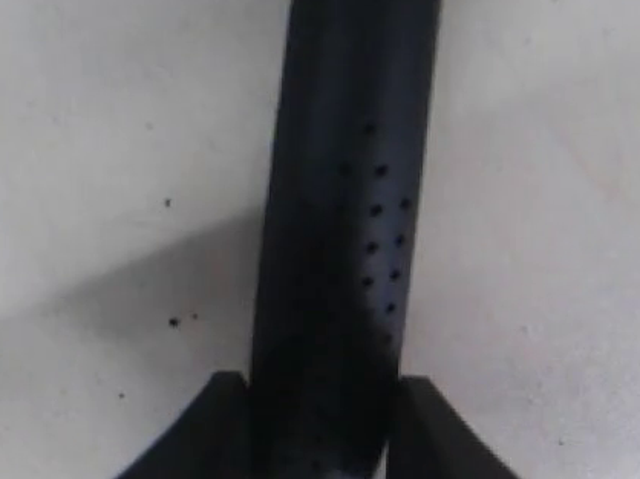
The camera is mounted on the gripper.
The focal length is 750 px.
**Question:** Give me the range from the camera to the point at 265,69. (in cm)
**Answer:** 10.5

**Question:** Compare the depth of the point at 631,239 and the point at 354,75. Which is farther?
**Answer:** point at 631,239

**Question:** From the camera, how far is the point at 535,274, in cm?
**Answer:** 12.4

**Question:** Estimate the distance that separates the point at 190,291 and the point at 167,250. (in cm)
**Answer:** 0.8

**Question:** Estimate the distance from the camera to the point at 375,443. (in cm)
**Answer:** 11.7

**Question:** I need the actual distance from the point at 354,75 to the point at 375,443, not the on-screen one. (in cm)
**Answer:** 5.7

